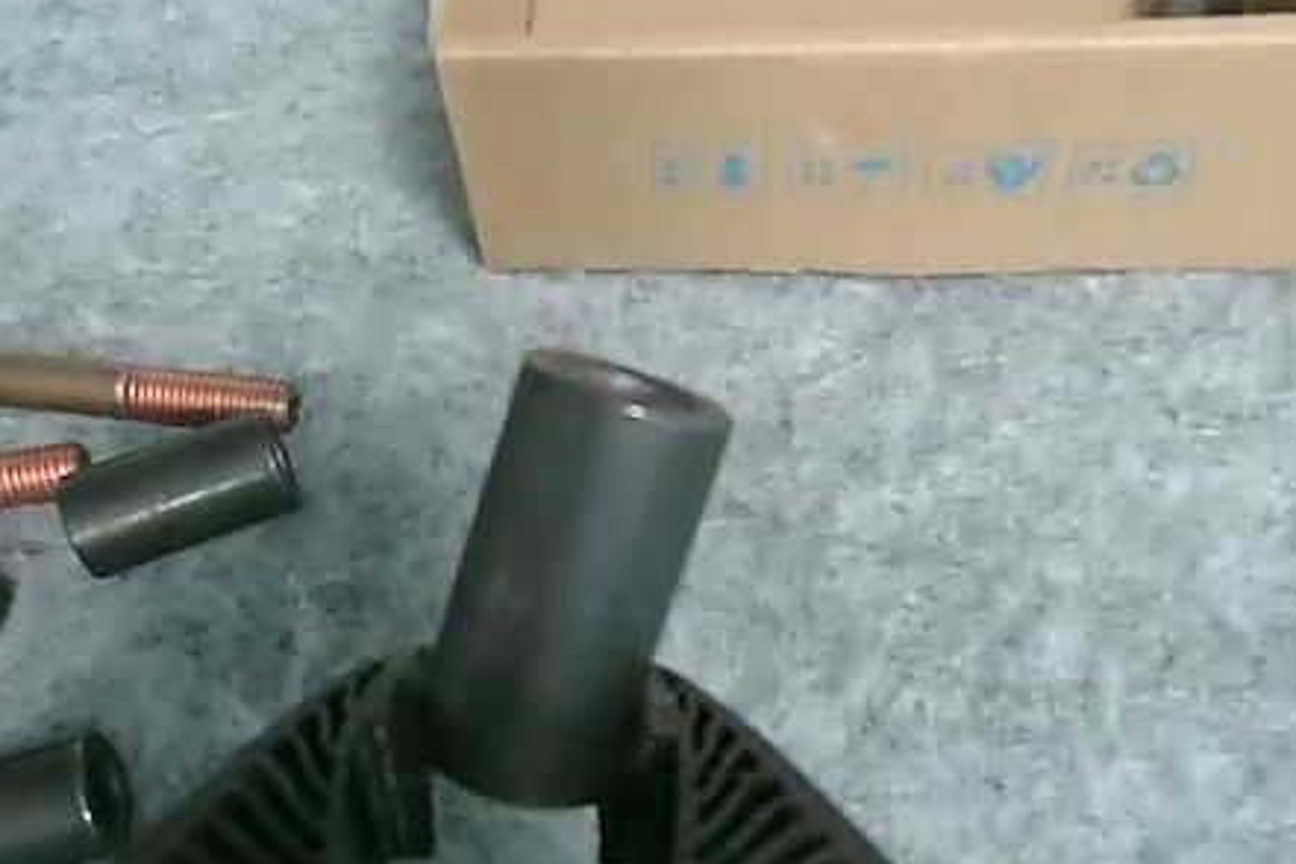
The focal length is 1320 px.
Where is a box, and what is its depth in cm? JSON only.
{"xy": [944, 166], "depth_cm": 21.5}
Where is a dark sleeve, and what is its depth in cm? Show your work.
Location: (577, 565)
Opposite edges: (493, 798), (635, 371)
Apparent size = √((635 - 493)² + (798 - 371)²) = 450 px
Actual size ≈ 3.8 cm
Distance = focal length × actual size / apparent size = 1320 × 3.8 / 450 = 11.1 cm
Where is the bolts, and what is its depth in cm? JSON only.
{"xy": [95, 383], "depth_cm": 22.7}
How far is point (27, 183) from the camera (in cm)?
27.1
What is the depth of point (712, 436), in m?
0.115
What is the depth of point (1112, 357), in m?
0.223
